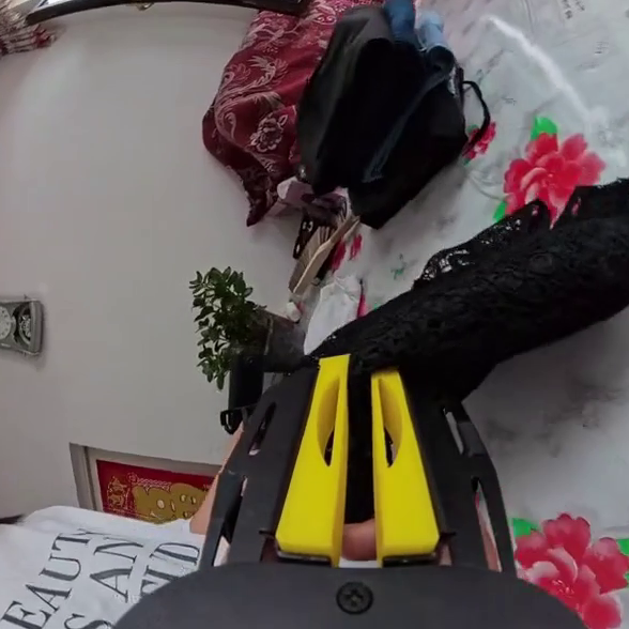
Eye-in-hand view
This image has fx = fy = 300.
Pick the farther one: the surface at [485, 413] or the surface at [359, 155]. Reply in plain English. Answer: Checking the surface at [485, 413] against the surface at [359, 155], the farther from the camera turns out to be the surface at [359, 155].
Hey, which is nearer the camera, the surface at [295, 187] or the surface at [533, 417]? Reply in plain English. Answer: In this photo, of the surface at [295, 187] and the surface at [533, 417], the one closer to the camera is the surface at [533, 417].
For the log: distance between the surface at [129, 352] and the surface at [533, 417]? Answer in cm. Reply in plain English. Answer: Straight-line distance, the surface at [129, 352] to the surface at [533, 417]: 168.8cm.
